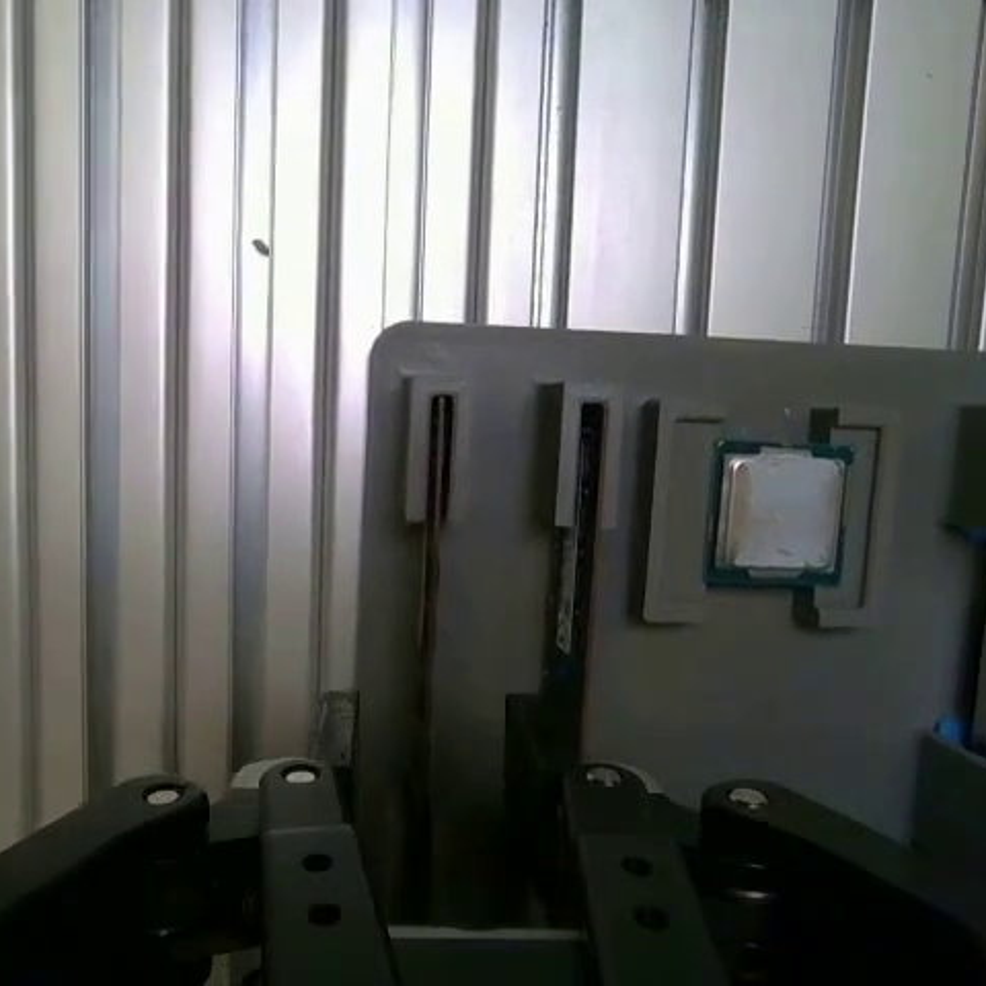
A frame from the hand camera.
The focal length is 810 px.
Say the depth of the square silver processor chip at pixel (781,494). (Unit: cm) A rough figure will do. 21
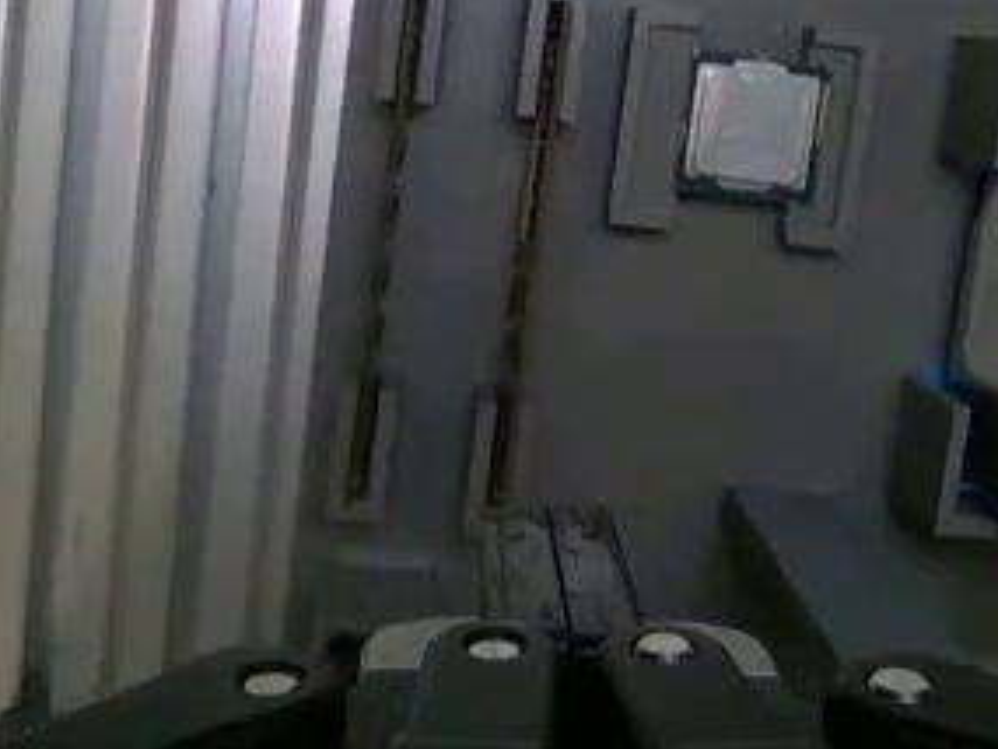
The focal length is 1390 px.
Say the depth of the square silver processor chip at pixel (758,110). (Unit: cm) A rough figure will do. 36
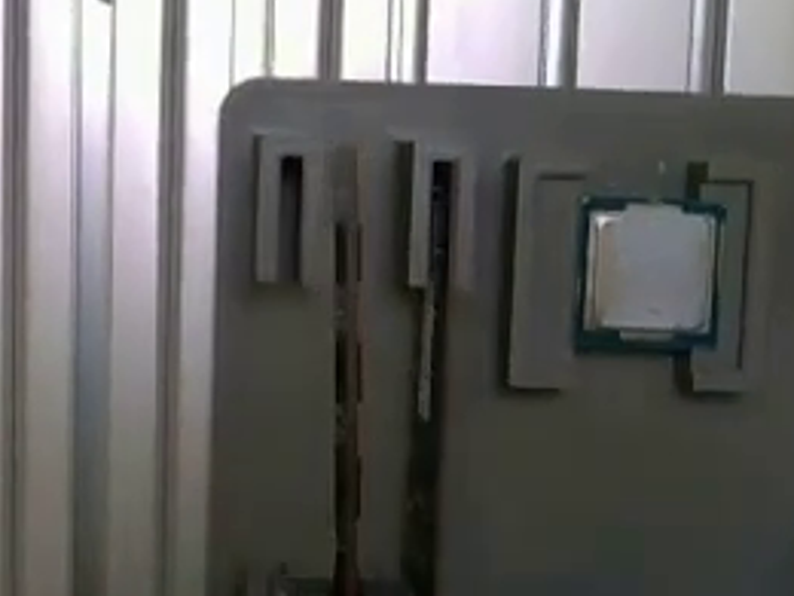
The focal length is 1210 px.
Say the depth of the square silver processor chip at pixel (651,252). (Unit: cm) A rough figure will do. 30
